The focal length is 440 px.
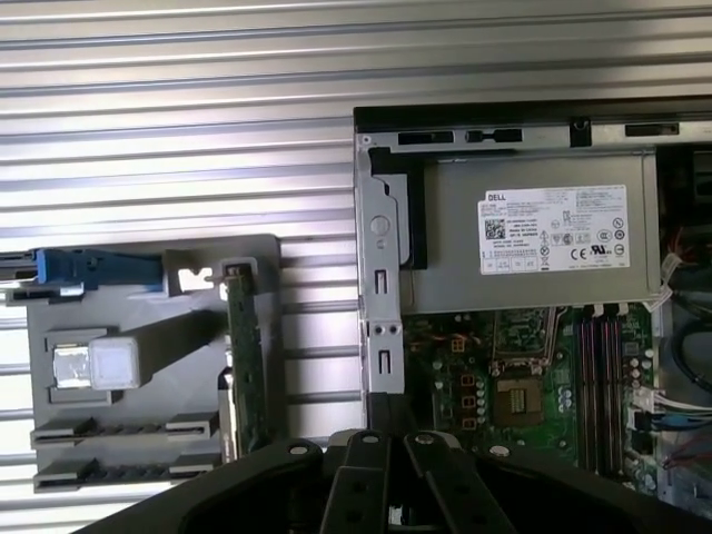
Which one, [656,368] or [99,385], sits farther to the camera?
[656,368]

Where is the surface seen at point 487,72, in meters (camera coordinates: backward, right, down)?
(-0.372, 0.112, -0.169)

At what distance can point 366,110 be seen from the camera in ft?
0.676

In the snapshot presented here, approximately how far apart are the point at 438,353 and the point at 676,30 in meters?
0.341

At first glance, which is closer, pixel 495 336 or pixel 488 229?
pixel 488 229

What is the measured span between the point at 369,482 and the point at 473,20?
393mm

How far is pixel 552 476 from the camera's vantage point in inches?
3.72

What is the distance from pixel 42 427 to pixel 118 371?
0.636ft

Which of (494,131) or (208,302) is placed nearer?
(494,131)

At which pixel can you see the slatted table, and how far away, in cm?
(223, 67), 37.2 cm

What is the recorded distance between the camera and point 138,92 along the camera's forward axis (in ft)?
1.224

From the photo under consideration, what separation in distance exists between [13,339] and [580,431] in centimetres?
49.1

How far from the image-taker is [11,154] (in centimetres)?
37.4

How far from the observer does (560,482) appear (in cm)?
9.2

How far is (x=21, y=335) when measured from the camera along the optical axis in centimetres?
37.6

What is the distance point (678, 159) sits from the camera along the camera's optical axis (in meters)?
0.233

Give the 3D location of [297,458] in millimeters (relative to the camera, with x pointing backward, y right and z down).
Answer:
(-103, -14, 44)

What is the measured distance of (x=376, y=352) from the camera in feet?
0.679
